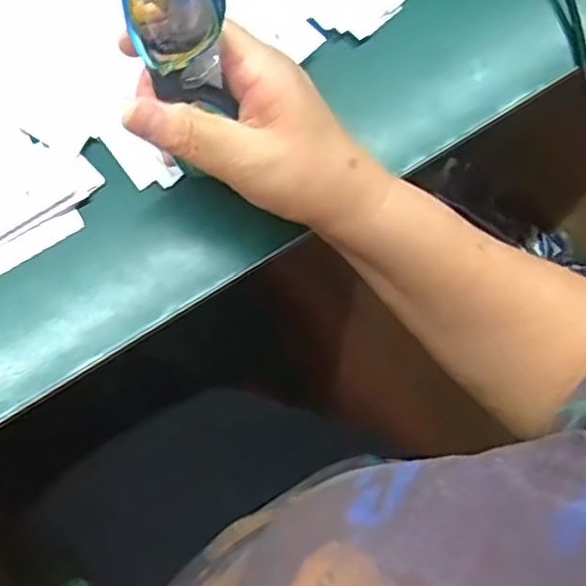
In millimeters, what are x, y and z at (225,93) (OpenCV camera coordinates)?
(-32, -94, 300)

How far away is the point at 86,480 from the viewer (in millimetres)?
579

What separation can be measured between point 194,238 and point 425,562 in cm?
20.6

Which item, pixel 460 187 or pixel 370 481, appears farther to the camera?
pixel 460 187

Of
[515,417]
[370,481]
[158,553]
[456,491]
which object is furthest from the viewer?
[158,553]

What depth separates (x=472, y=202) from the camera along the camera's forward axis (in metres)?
0.985

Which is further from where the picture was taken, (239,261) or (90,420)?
(90,420)

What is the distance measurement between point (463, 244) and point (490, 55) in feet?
0.504

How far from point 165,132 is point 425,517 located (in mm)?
190

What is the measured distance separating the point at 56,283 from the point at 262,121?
0.154 meters

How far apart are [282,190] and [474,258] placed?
4.58 inches

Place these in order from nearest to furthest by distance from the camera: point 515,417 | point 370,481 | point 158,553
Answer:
point 370,481
point 515,417
point 158,553

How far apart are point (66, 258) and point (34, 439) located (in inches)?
11.15

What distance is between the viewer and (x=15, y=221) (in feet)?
1.149

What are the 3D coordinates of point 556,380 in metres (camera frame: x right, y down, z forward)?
(0.146, 0.048, 0.393)

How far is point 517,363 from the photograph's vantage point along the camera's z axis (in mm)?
390

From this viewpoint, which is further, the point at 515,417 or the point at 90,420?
the point at 90,420

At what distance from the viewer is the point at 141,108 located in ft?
0.909

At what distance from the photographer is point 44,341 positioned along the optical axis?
352mm

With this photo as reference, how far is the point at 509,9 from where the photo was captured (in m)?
0.437

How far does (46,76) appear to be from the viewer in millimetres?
369

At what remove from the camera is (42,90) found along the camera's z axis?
36.8 cm

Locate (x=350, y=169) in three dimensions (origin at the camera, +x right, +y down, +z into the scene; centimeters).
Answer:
(2.7, -6.0, 31.4)
